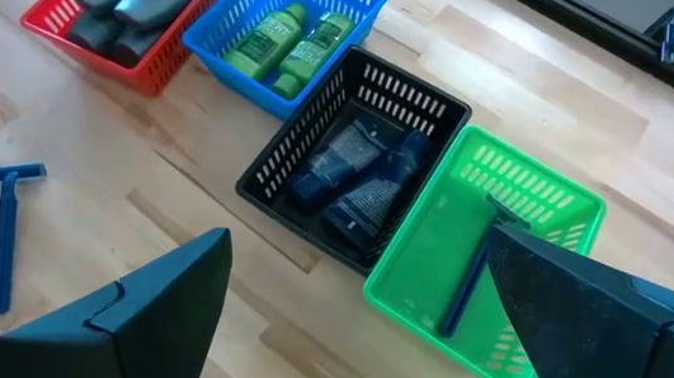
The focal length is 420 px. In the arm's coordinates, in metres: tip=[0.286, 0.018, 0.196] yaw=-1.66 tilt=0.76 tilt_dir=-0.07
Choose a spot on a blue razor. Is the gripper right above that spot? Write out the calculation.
Blue razor: at (472, 277)
Going straight down, the gripper lands at: (350, 318)
Gap right in the picture ~ 0.095 m
Gap up in the picture ~ 0.030 m
Picture right, in the arm's axes = (cos(yaw), sin(yaw)) = (cos(-1.66), sin(-1.66)) = (-0.089, -0.996)
Picture up, in the arm's axes = (-sin(yaw), cos(yaw)) = (0.996, -0.089)
Move = gap right * picture right + gap up * picture up = 0.095 * (-0.089, -0.996) + 0.030 * (0.996, -0.089) = (0.021, -0.097) m
New position = tip + move = (0.286, 0.018) + (0.021, -0.097) = (0.307, -0.079) m
Length of the move = sqrt(0.021**2 + (-0.097)**2) = 0.099 m
Lined up (within 0.02 m)? 0.099 >= 0.02, so no
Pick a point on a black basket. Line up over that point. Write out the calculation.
Black basket: at (353, 164)
Going straight down, the gripper lands at: (350, 318)
Gap right in the picture ~ 0.005 m
Gap up in the picture ~ 0.117 m
Picture right, in the arm's axes = (cos(yaw), sin(yaw)) = (cos(-1.66), sin(-1.66)) = (-0.089, -0.996)
Picture up, in the arm's axes = (-sin(yaw), cos(yaw)) = (0.996, -0.089)
Move = gap right * picture right + gap up * picture up = 0.005 * (-0.089, -0.996) + 0.117 * (0.996, -0.089) = (0.116, -0.015) m
New position = tip + move = (0.286, 0.018) + (0.116, -0.015) = (0.402, 0.003) m
Length of the move = sqrt(0.116**2 + (-0.015)**2) = 0.117 m
Lined up before the move (within 0.02 m)? 0.117 >= 0.02, so no
